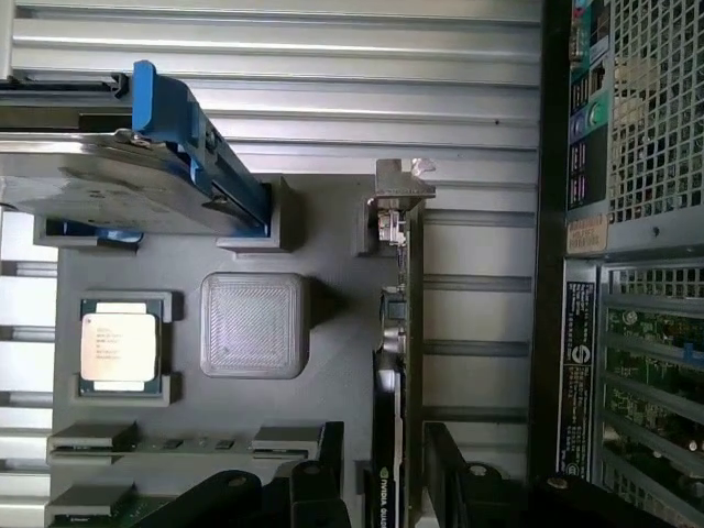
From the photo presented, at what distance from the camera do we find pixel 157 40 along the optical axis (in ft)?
0.879

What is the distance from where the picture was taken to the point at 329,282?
0.255 m

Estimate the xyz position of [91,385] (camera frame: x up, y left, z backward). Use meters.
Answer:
(-0.065, 0.145, -0.240)

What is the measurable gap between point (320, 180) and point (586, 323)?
0.173 meters

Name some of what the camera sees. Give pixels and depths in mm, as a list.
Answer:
- gray fixture tray [331, 235]: 256 mm
- gpu [398, 331]: 188 mm
- square silver processor chip [119, 347]: 238 mm

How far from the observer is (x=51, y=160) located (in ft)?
0.380

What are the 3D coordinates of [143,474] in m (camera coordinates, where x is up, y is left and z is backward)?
(-0.119, 0.120, -0.247)

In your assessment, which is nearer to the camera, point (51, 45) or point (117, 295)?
point (117, 295)

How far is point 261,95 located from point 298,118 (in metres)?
0.028

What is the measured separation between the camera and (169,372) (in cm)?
24.9

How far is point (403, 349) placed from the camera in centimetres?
18.7

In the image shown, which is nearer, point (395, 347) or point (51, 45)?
point (395, 347)

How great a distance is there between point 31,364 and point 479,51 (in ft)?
1.100

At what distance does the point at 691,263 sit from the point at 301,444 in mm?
198

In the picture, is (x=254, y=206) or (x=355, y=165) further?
(x=355, y=165)

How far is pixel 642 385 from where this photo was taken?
203 mm

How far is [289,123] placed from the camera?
0.266 m

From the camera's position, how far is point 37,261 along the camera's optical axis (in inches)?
10.34
